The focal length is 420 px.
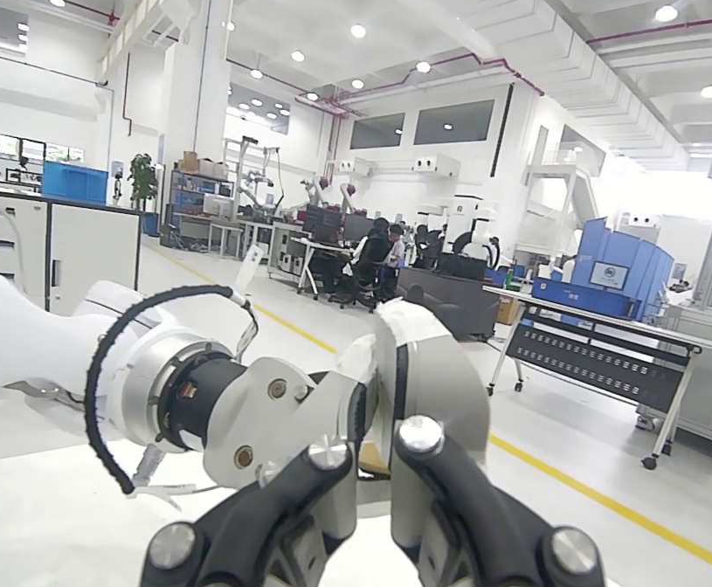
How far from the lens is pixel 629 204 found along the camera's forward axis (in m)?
6.53

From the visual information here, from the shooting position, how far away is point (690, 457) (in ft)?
7.77

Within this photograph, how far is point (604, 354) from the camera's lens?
2483 mm

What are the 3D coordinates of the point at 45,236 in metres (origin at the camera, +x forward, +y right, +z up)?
(1.896, -1.442, 0.273)

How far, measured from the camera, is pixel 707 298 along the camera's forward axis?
8.371 feet

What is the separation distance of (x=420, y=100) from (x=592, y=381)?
5935mm

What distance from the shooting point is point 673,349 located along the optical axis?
2.35 meters

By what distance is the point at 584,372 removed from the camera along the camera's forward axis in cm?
253.8

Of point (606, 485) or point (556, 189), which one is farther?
point (556, 189)

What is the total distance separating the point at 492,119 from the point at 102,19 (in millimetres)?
6134

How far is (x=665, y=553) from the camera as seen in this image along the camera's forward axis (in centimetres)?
144.3

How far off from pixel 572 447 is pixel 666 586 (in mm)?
1049

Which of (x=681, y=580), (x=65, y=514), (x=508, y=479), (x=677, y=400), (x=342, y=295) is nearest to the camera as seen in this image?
(x=65, y=514)

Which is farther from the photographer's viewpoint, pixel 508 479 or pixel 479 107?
pixel 479 107

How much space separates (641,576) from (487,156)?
19.982 ft

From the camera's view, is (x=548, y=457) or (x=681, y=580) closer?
(x=681, y=580)

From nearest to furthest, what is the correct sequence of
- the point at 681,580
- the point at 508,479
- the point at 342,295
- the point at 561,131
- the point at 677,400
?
the point at 681,580 < the point at 508,479 < the point at 677,400 < the point at 342,295 < the point at 561,131

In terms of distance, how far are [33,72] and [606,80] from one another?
779.2 cm

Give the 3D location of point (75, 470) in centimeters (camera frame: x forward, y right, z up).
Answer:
(46.8, -34.0, -21.2)

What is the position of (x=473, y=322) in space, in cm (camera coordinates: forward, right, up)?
(463.2, 132.8, -32.3)

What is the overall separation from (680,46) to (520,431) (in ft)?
15.75

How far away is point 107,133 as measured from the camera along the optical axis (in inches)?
253.72

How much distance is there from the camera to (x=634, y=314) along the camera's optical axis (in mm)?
2513
